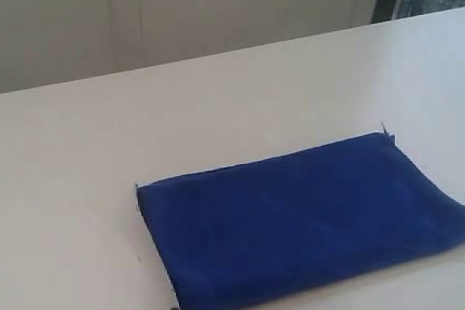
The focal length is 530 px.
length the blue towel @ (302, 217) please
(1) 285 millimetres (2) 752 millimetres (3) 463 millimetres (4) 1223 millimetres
1
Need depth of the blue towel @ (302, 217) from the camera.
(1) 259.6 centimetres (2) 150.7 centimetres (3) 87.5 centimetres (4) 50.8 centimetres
4
